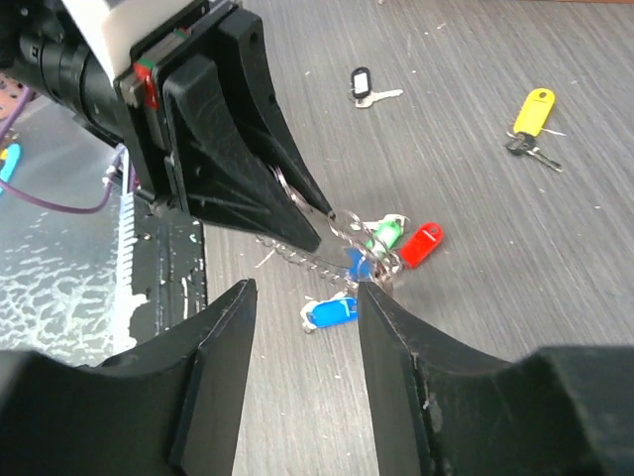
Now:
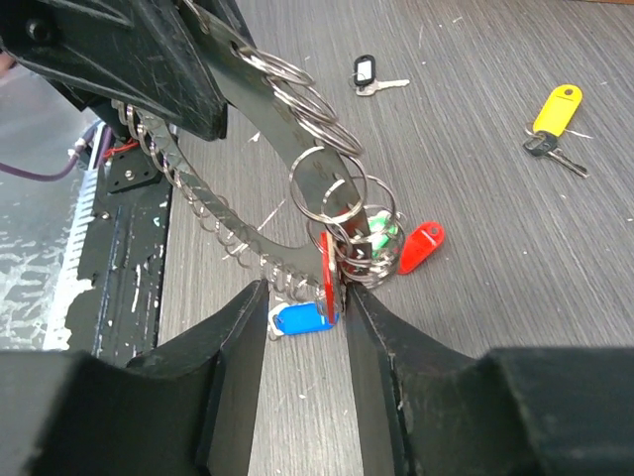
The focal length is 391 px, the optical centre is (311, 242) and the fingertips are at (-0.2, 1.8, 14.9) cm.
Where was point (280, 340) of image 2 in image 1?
[314, 333]
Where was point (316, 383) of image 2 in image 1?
[347, 365]
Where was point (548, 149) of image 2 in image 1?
[527, 148]
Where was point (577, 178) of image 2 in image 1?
[553, 173]
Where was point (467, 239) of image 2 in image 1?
[462, 234]
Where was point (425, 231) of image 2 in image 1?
[426, 231]
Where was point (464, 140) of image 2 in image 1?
[454, 144]
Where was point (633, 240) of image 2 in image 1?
[600, 225]
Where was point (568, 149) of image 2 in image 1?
[545, 147]
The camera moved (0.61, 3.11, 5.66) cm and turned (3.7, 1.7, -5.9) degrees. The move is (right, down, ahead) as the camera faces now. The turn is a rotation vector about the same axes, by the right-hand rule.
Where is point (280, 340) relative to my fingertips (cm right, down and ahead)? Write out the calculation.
Match in image 1: (314, 333)
Lens distortion: small
With the camera's turn undone = (314, 333) rotated by (-3.7, -1.7, 5.9) degrees = (292, 359)
Shift in y = 359 - 340 = 19 px
Pixels from centre = 359 - 242 = 117 px
Depth = (focal length × move down - pixels from centre × move ahead) / shift = (391 × 3.11 - 117 × 5.66) / 19 = (1216.01 - 662.22) / 19 = 553.79 / 19 = 29.1 cm
Right of the camera = (x - centre x) × depth / focal length = (280 - 311) × 29.1 / 391 = -2.3 cm
Down from the camera = (y - centre y) × depth / focal length = (340 - 242) × 29.1 / 391 = 7.3 cm
Offset = (right, down, depth) - fingertips = (-2.3, 7.3, 29.1) - (-0.2, 1.8, 14.9) = (-2.1, 5.5, 14.2) cm
Between the fingers? no
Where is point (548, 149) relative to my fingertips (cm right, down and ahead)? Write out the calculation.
Match in image 1: (527, 148)
Lens distortion: small
With the camera's turn undone = (527, 148) rotated by (-3.7, -1.7, 5.9) degrees = (517, 197)
Shift in y = 197 - 149 = 48 px
Pixels from centre = 197 - 242 = -45 px
Depth = (focal length × move down - pixels from centre × move ahead) / shift = (391 × 3.11 - (-45) × 5.66) / 48 = (1216.01 - (-254.7)) / 48 = 1470.71 / 48 = 30.6 cm
Right of the camera ≈ 18.8 cm
Down from the camera ≈ -7.4 cm
Offset = (right, down, depth) - fingertips = (18.8, -7.4, 30.6) - (-0.2, 1.8, 14.9) = (19.0, -9.2, 15.7) cm
Between the fingers? no
